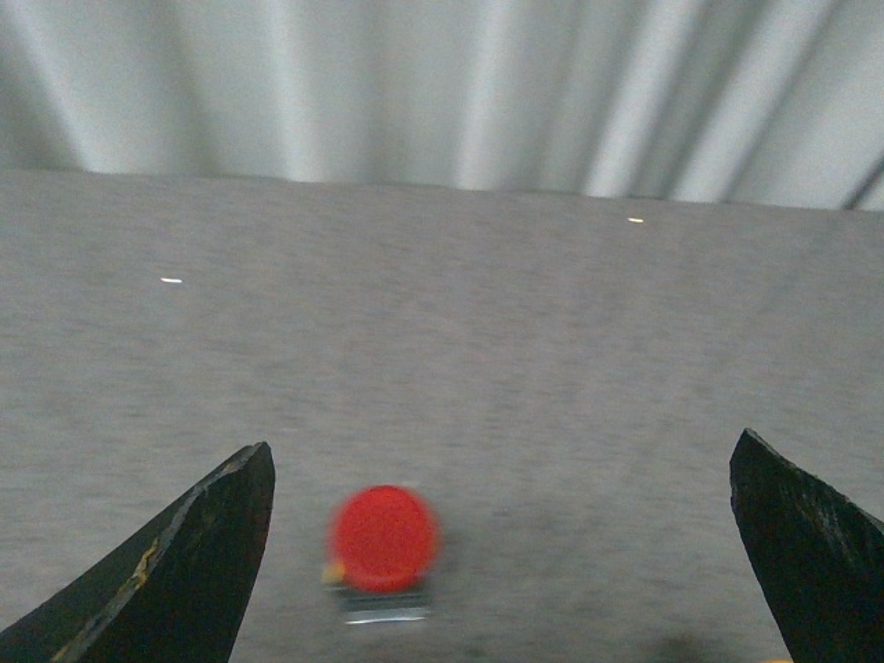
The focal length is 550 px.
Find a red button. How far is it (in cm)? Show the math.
Location: (384, 535)
Edges: (330, 539), (437, 539)
Size in the image = 437 - 330 = 107 px
Real size ~ 3.7 cm
Distance from the camera = focal length * real size / size in the image = 550 * 3.7 / 107 = 19.0 cm
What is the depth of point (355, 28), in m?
0.382
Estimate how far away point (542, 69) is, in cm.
41.2
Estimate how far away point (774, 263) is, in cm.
44.4
